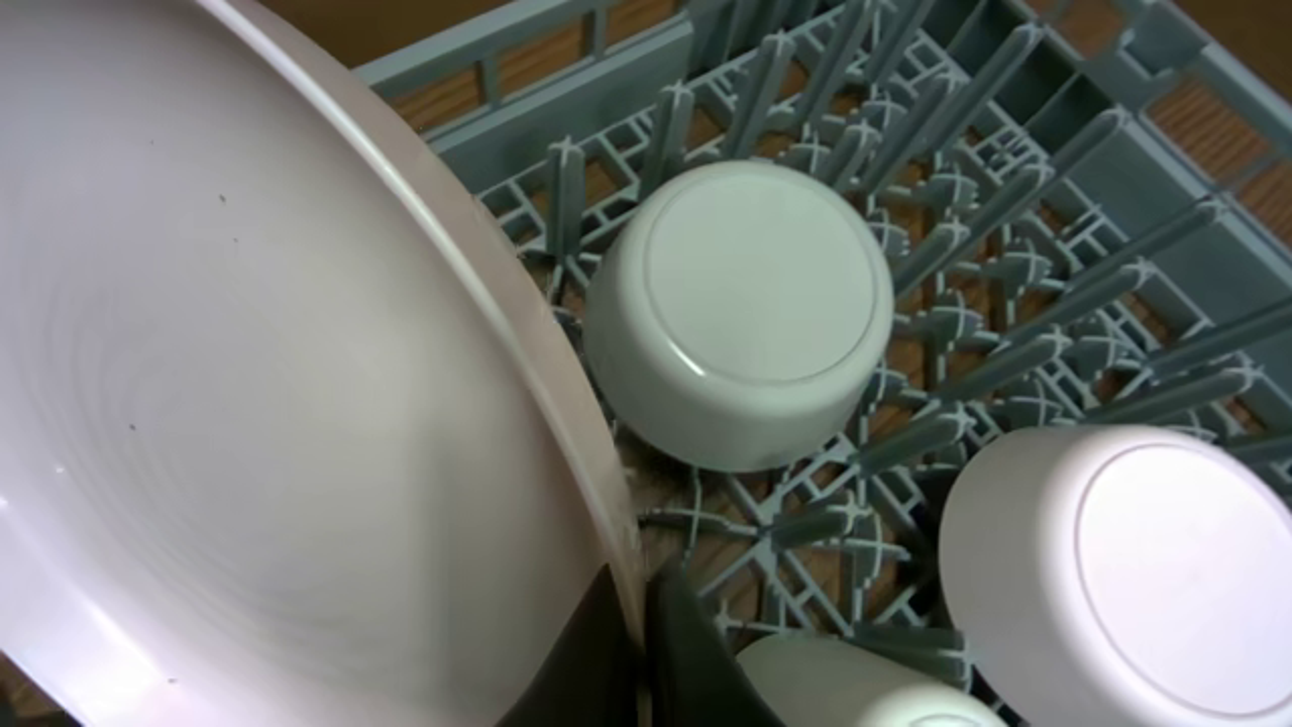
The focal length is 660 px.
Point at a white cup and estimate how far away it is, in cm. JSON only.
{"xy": [848, 695], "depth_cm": 17.2}
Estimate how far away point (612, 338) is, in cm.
22.8
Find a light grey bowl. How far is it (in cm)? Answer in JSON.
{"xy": [741, 309], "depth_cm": 21.8}
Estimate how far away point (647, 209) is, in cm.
22.7
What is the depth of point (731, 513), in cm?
28.0
